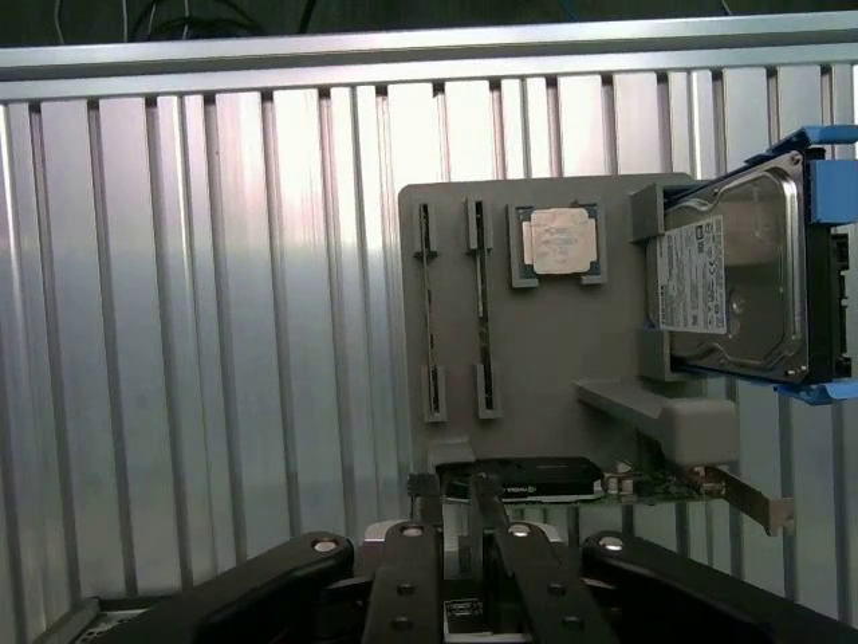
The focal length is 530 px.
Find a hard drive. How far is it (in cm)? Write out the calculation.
Position in the image: (743, 278)
Opposite edges: (744, 169), (750, 378)
Apparent size = √((750 − 744)² + (378 − 169)²) = 209 px
Actual size ≈ 10.2 cm
Distance = focal length × actual size ÷ apparent size = 530 × 10.2 ÷ 209 = 25.9 cm
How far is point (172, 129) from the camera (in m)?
0.36
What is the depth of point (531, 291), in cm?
36.2
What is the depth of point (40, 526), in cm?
36.6
